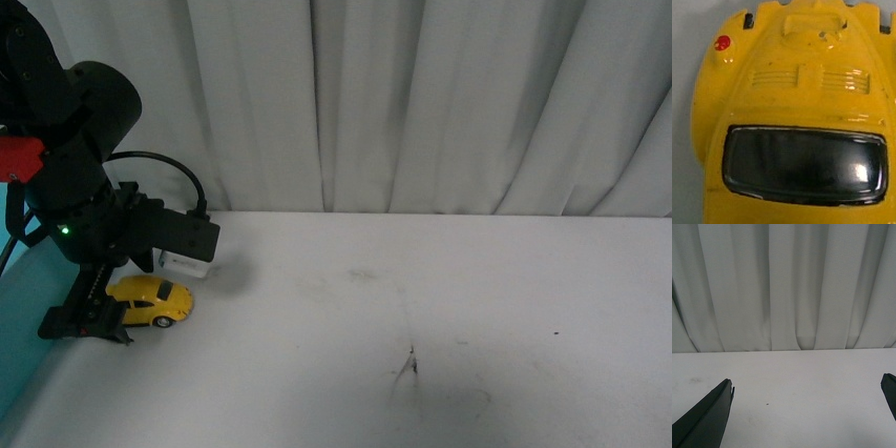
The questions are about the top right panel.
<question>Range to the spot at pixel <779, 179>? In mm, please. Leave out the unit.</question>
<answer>70</answer>
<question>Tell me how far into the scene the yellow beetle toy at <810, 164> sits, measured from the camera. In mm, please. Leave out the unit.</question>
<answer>69</answer>
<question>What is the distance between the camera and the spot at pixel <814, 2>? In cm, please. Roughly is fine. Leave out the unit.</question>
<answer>8</answer>
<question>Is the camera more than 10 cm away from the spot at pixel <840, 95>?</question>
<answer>Nope.</answer>
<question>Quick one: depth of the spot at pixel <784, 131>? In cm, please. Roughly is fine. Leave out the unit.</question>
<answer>7</answer>
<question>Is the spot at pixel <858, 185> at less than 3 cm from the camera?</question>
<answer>Nope.</answer>
